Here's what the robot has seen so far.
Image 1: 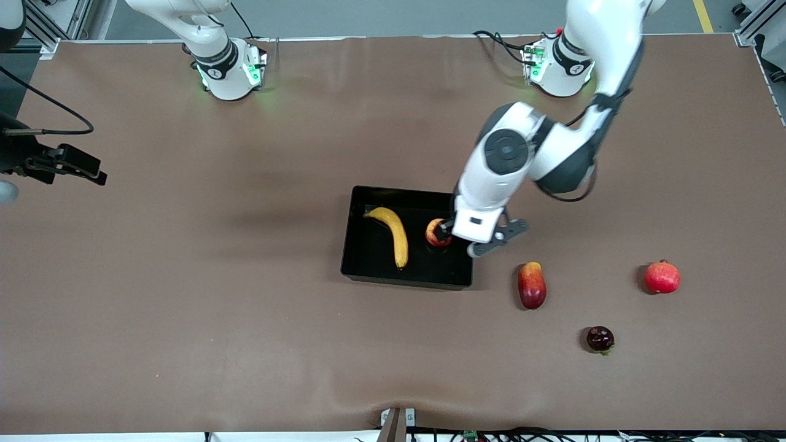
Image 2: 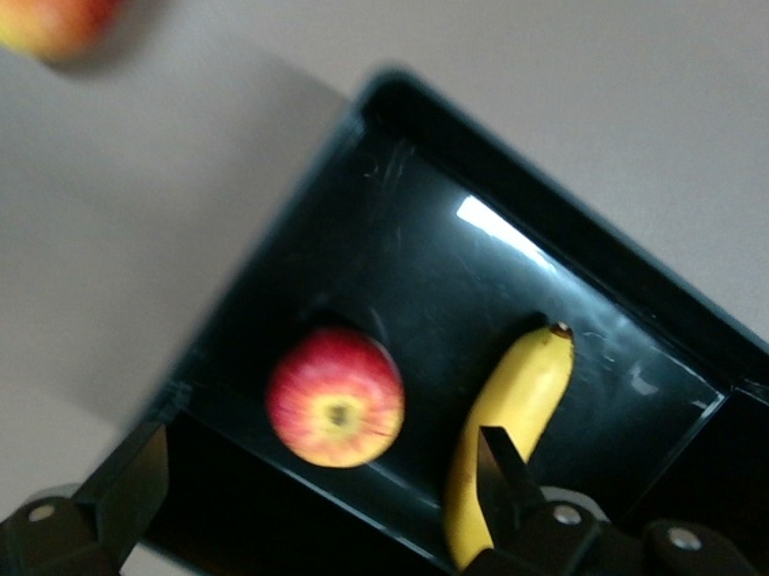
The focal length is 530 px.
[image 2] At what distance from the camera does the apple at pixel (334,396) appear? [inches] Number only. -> 10
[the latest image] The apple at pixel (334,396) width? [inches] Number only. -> 3
